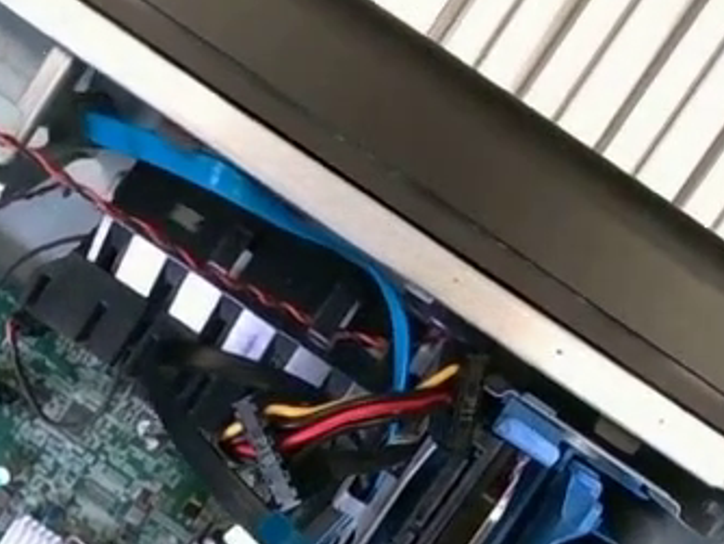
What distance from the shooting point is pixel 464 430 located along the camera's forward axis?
193 mm

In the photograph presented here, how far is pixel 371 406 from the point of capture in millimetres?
170

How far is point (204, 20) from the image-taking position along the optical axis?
7.67 inches

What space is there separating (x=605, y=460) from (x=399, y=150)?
9.3 centimetres

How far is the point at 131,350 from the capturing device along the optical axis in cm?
27.6

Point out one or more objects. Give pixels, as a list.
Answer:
- blue cable (237,185)

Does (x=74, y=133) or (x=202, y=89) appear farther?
(x=74, y=133)

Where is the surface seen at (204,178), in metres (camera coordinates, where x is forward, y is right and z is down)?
(0.204, -0.037, -0.022)

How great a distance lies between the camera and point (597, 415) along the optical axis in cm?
20.7

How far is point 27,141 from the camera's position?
20.6 cm

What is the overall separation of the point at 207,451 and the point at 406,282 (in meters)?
0.059

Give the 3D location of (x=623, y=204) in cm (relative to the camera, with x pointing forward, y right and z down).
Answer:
(19.3, 5.8, -1.5)

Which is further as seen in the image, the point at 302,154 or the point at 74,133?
the point at 74,133

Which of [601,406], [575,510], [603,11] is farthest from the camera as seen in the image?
[603,11]

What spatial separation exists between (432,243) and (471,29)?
20.1 cm

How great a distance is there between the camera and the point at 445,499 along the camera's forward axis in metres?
0.210

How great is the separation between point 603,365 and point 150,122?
122mm

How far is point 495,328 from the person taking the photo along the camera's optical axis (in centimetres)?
19.2
